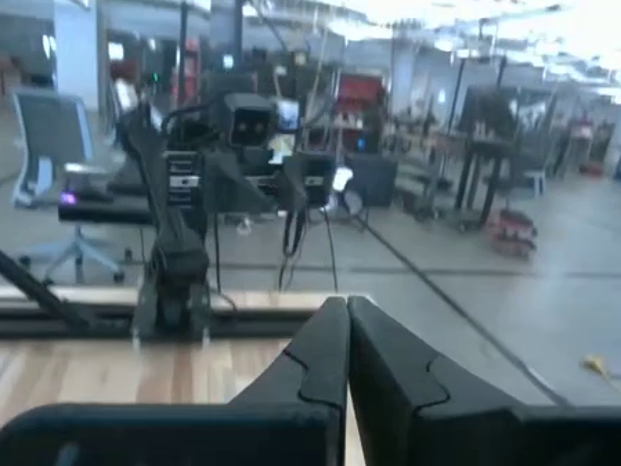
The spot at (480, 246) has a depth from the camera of 158.9 inches.
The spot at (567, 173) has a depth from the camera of 178.9 inches.
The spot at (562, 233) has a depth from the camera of 178.4 inches.
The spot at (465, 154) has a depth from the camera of 175.5 inches.
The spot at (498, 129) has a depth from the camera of 173.4 inches.
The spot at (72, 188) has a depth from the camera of 45.8 inches.
